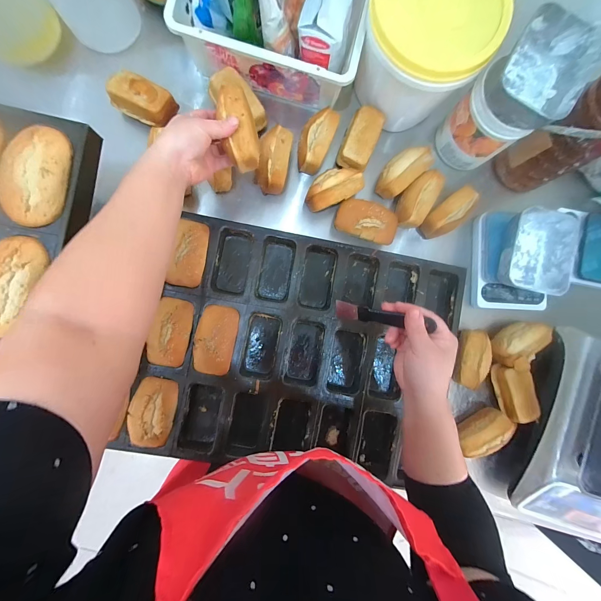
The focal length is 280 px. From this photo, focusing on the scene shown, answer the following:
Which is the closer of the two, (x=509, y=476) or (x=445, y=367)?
(x=445, y=367)

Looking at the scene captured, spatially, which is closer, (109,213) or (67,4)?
(109,213)

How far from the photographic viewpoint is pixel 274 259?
49.7cm

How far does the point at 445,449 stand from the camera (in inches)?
12.46

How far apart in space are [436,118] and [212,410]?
697mm

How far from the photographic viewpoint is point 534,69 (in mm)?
415

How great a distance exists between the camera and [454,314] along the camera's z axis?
498 millimetres

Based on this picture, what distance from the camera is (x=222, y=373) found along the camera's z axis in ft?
1.469

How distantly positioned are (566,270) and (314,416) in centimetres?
49.2

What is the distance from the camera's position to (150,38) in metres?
0.503

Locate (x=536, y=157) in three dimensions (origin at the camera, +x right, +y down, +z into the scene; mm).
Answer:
(416, -251, 486)

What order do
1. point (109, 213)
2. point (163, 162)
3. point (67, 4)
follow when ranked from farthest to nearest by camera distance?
point (67, 4) → point (163, 162) → point (109, 213)

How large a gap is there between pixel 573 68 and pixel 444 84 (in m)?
0.192

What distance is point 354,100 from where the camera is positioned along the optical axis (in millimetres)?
529

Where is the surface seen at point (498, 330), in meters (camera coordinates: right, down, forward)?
(0.371, 0.056, 0.518)

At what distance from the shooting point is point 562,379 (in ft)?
1.570

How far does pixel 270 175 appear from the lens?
453 mm

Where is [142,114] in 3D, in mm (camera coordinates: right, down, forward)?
(-265, -310, 461)

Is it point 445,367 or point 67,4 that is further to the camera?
point 67,4

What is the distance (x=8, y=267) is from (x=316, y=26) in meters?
0.486

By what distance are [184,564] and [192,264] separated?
367mm

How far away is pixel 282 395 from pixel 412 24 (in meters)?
0.575

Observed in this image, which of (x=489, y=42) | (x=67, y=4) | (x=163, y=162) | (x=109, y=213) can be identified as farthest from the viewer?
(x=67, y=4)
